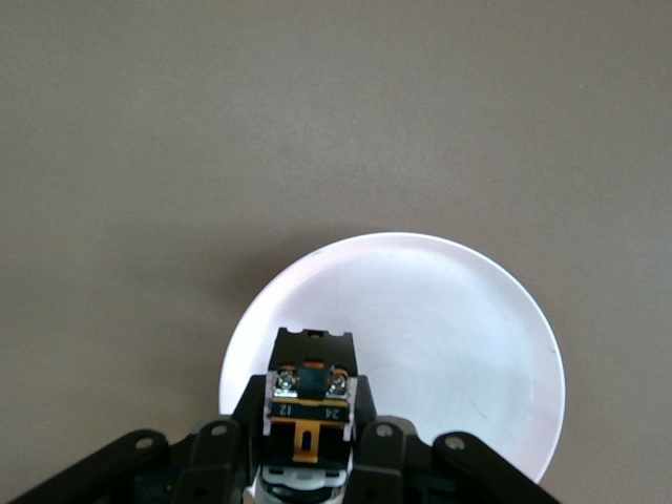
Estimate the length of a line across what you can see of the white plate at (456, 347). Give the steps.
Real size: about 17.1 cm
Edge pixels: (249, 307), (562, 376)
Size in pixels = sqrt((562 - 249)^2 + (376 - 307)^2) = 321 px
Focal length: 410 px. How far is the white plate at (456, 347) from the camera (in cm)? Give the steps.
Depth = focal length * real size / size in pixels = 410 * 17.1 / 321 = 21.8 cm
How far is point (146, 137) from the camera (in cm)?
22.2
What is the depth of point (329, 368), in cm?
12.9
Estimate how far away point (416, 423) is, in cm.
23.2
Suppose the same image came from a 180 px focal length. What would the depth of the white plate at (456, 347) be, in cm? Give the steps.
Depth = focal length * real size / size in pixels = 180 * 17.1 / 321 = 9.6 cm
